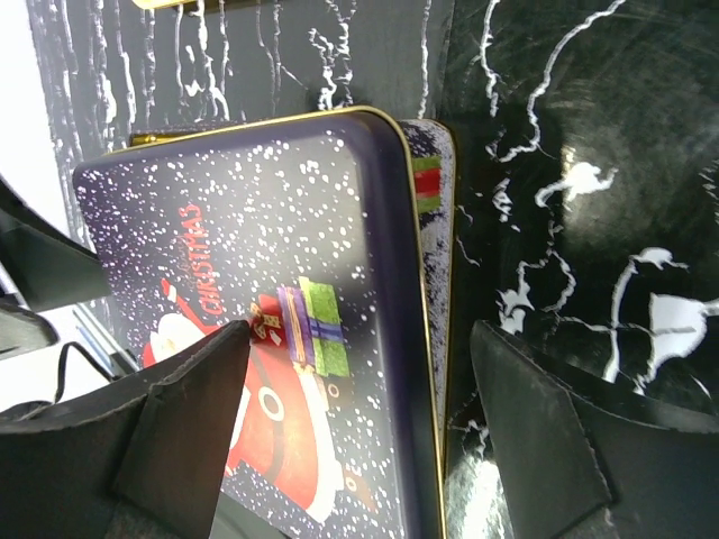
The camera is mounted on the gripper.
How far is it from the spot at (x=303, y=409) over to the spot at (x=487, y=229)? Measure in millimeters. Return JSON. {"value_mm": 89}
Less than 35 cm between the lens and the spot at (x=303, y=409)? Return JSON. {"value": true}
